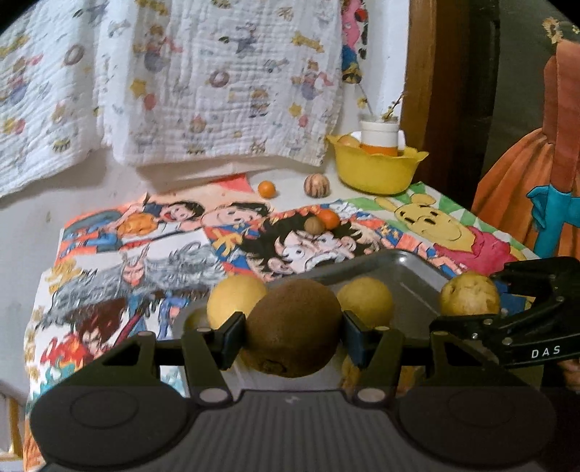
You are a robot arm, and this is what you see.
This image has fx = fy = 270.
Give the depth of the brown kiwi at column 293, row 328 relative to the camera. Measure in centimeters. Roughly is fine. about 13 cm
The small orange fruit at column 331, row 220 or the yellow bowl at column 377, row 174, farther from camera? the yellow bowl
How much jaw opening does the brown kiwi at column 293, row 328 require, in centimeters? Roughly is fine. about 5 cm
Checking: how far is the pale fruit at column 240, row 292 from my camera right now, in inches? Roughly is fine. about 8 in
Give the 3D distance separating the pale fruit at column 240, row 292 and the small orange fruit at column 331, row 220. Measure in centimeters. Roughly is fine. about 22 cm
